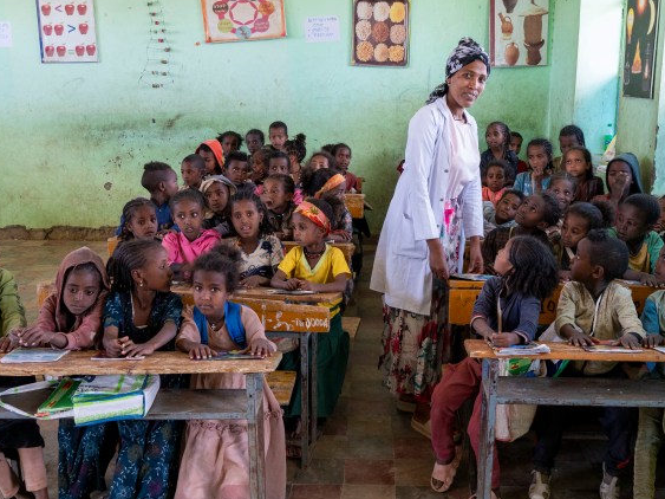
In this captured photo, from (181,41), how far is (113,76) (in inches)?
32.1

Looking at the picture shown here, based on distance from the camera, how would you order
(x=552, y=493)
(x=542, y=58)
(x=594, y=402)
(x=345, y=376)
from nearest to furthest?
(x=594, y=402) → (x=552, y=493) → (x=345, y=376) → (x=542, y=58)

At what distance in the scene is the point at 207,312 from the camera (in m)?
2.81

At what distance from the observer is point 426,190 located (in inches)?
137

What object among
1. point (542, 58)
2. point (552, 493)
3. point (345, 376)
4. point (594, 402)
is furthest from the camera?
point (542, 58)

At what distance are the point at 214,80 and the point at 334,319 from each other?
4.81 m

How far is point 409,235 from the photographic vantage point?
356cm

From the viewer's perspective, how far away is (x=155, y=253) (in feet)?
9.32

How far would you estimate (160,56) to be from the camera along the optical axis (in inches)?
310

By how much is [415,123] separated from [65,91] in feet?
18.6

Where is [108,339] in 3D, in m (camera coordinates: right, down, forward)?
(-0.77, 0.31, 2.62)

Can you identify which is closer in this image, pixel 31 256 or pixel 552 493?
pixel 552 493

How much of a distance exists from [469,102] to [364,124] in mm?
4542

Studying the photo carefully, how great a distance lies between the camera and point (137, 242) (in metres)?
2.86

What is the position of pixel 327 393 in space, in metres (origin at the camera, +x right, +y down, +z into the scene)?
(-0.02, 0.72, 3.78)

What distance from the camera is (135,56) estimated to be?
311 inches

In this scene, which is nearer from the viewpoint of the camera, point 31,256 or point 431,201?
point 431,201

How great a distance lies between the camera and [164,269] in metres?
2.86

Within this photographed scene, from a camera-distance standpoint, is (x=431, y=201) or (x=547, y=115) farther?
(x=547, y=115)

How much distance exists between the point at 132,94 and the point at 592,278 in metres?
6.22

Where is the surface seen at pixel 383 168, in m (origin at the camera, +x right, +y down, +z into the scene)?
(0.55, -0.87, 8.00)

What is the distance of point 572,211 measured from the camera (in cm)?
351

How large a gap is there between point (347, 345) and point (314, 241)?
0.61m
